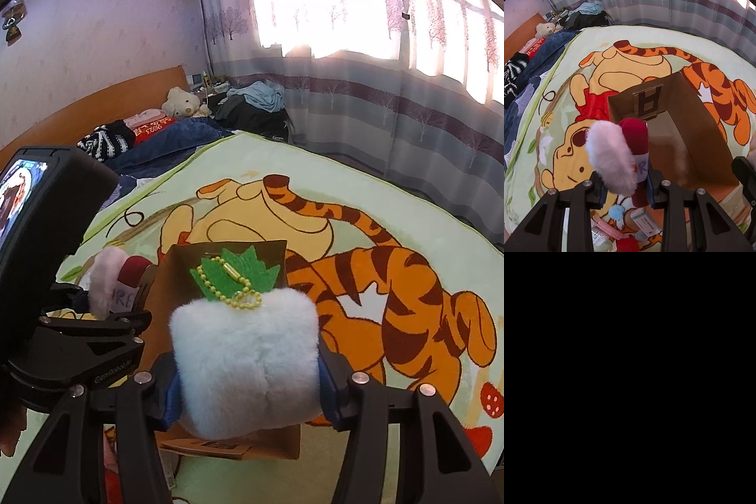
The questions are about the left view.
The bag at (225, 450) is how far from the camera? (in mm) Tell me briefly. The z-distance from the camera to the bag at (225, 450) is 140 millimeters.
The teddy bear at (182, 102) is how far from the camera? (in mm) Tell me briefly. The z-distance from the camera to the teddy bear at (182, 102) is 1234 millimeters.
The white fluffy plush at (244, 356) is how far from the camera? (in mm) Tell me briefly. The z-distance from the camera to the white fluffy plush at (244, 356) is 86 millimeters.
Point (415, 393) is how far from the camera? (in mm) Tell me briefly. The z-distance from the camera to point (415, 393) is 61 millimeters.
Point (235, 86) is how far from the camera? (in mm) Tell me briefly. The z-distance from the camera to point (235, 86) is 1258 millimeters.
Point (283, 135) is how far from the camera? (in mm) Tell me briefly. The z-distance from the camera to point (283, 135) is 1284 millimeters.
